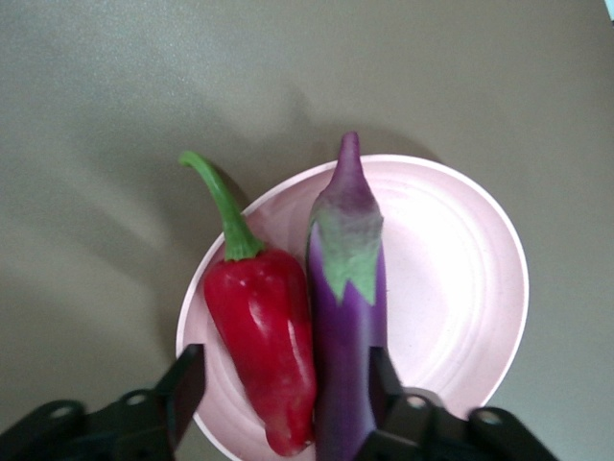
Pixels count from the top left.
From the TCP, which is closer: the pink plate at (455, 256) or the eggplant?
the eggplant
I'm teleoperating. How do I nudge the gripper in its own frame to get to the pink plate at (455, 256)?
right: 9.8cm, then up: 4.3cm, then forward: 6.4cm
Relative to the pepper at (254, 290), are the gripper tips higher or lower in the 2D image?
lower
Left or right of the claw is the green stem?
left
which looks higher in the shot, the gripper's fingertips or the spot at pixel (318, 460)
the gripper's fingertips
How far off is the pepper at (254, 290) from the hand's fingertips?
4.3cm
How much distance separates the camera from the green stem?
15.5cm
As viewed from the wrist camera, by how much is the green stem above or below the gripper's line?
up: 5.8cm
